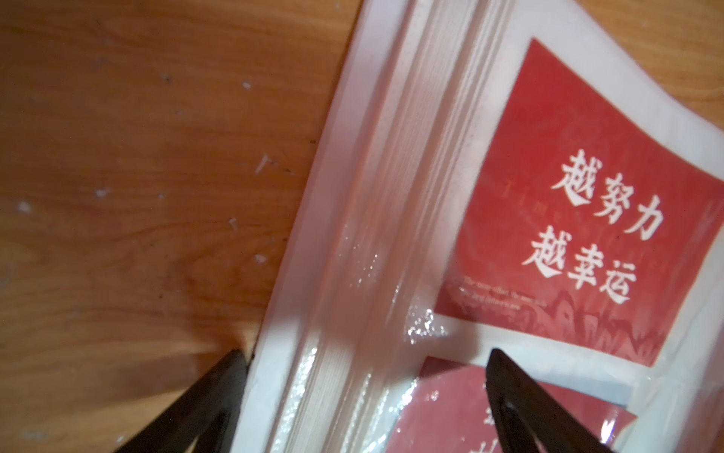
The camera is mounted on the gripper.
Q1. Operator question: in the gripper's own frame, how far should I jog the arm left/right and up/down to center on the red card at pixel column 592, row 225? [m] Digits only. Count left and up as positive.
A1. -0.097, 0.038

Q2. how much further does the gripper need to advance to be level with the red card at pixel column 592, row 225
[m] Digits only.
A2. 0.033

